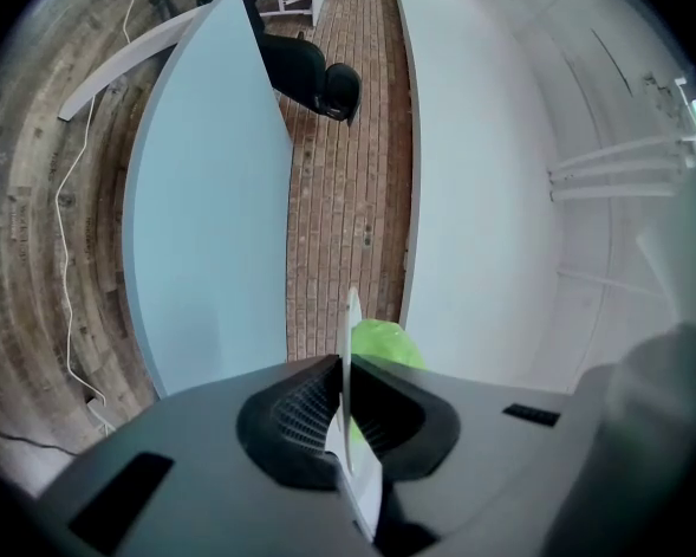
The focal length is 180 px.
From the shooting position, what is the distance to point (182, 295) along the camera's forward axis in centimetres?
20.5

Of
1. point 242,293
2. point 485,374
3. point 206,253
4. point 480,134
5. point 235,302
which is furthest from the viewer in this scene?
point 485,374

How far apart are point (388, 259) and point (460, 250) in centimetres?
40.1

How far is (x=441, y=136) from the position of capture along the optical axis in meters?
0.730

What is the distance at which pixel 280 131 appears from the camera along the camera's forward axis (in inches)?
21.63

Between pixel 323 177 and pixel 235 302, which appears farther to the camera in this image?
pixel 323 177

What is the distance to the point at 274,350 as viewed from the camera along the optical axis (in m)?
0.737

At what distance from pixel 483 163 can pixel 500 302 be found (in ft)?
2.902

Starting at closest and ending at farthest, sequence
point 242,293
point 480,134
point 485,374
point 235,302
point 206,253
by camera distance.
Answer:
point 206,253
point 235,302
point 242,293
point 480,134
point 485,374

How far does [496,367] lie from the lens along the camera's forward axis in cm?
114.5

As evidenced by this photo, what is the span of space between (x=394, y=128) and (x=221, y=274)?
1.119m

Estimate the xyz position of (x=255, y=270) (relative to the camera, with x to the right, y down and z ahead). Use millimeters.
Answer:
(-283, -24, 508)

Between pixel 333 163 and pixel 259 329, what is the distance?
849mm

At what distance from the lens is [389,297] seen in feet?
3.326

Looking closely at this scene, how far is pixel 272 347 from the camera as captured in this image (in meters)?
0.705

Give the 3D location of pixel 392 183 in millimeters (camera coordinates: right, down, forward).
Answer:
(248, -514, 884)

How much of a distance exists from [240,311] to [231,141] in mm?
401

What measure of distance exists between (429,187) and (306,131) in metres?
0.708

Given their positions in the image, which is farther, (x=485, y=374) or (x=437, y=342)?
(x=485, y=374)

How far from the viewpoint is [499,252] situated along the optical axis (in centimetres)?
91.3

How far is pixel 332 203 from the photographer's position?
86.7 centimetres

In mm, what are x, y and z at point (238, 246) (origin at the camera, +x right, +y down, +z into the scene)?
(-266, -76, 385)
